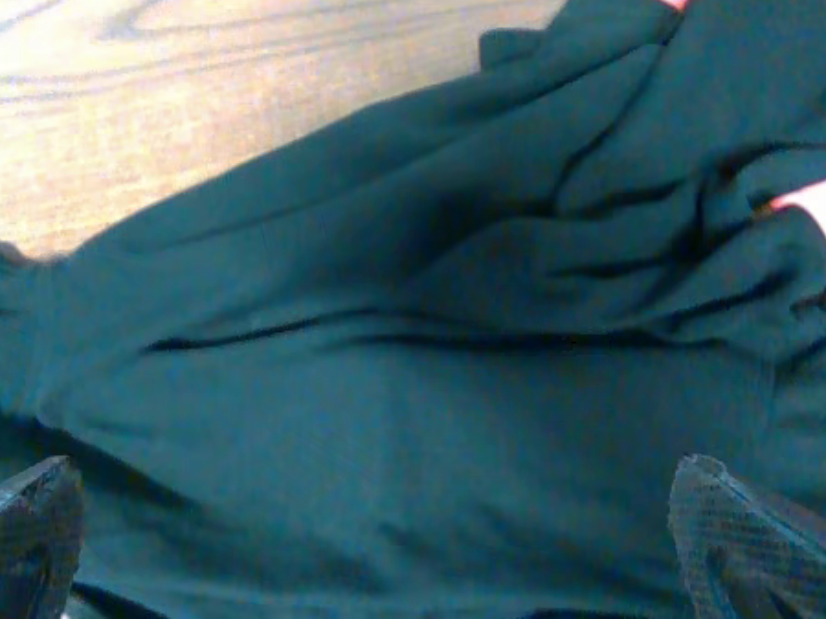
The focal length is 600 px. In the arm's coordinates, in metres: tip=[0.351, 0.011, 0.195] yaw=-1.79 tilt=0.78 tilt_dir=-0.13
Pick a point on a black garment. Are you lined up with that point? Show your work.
Black garment: at (380, 368)
Spot straight below the gripper: (412, 502)
Offset right in the picture ≈ -0.013 m
Offset up in the picture ≈ 0.059 m
Picture right, in the arm's axes = (cos(yaw), sin(yaw)) = (cos(-1.79), sin(-1.79)) = (-0.217, -0.976)
Picture up, in the arm's axes = (-sin(yaw), cos(yaw)) = (0.976, -0.217)
Move = offset right · picture right + offset up · picture up = -0.013 · (-0.217, -0.976) + 0.059 · (0.976, -0.217) = (0.060, 0.000) m
Target = tip + move = (0.351, 0.011) + (0.060, 0.000) = (0.411, 0.011) m
Distance to move = √(0.060² + 0.000²) = 0.060 m
Lined up (within 0.02 m)? 0.060 ≥ 0.02, so no
